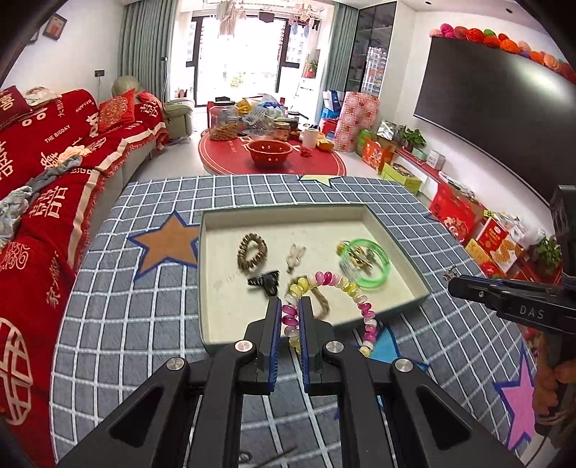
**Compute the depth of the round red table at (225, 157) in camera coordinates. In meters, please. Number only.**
0.867

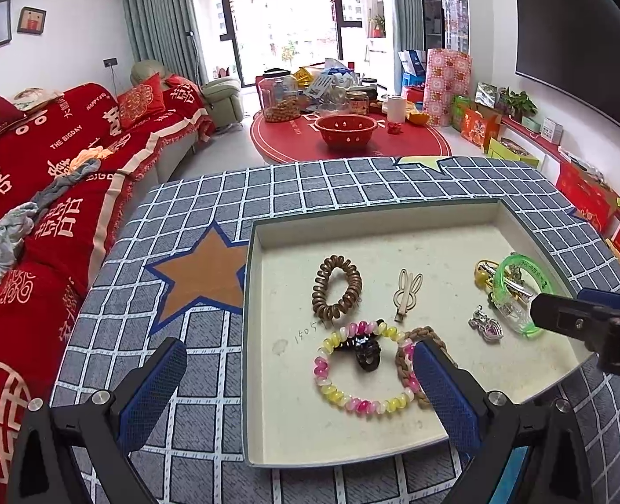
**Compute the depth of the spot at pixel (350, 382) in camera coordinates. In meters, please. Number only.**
0.170

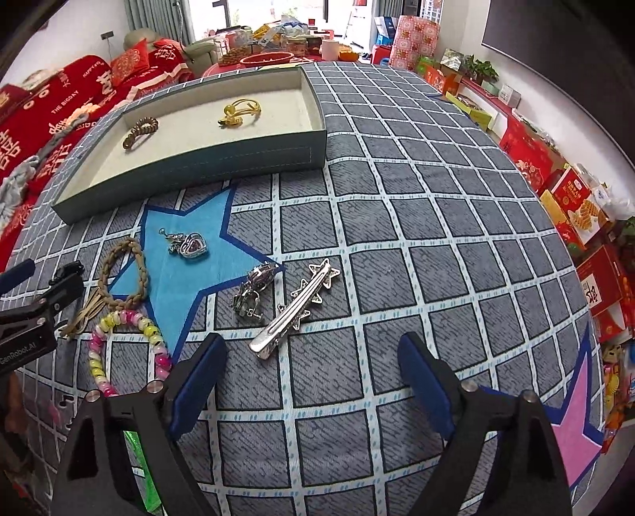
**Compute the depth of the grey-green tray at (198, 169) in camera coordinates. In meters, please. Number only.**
0.161

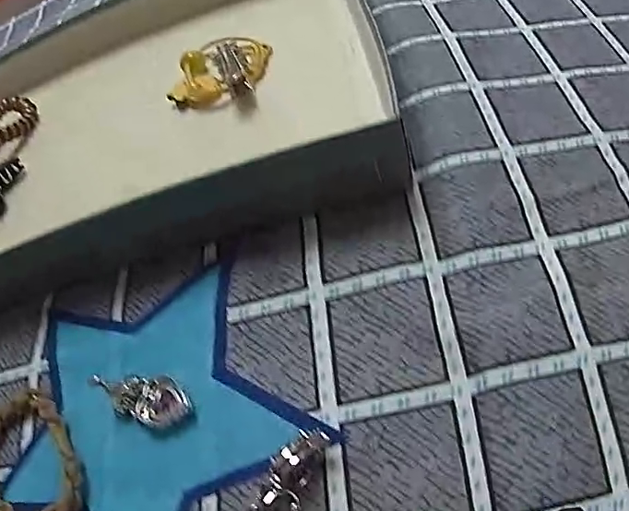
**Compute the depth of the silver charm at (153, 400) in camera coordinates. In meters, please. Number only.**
0.178

